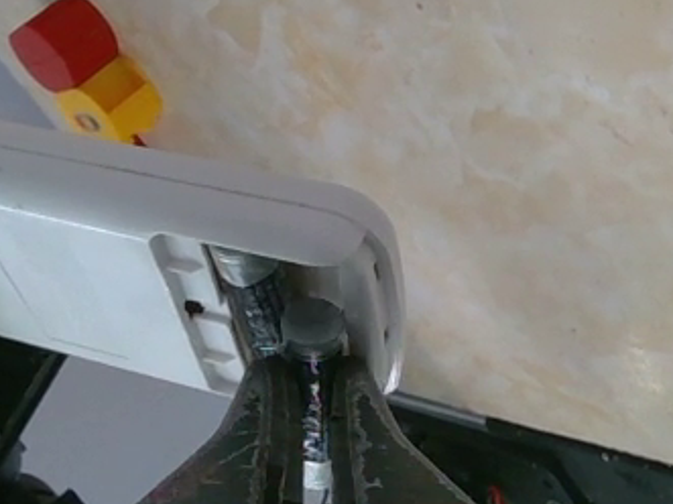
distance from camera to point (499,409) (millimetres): 453
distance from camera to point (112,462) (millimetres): 740
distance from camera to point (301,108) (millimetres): 376
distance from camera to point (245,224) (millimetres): 129
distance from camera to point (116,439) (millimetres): 741
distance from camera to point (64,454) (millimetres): 718
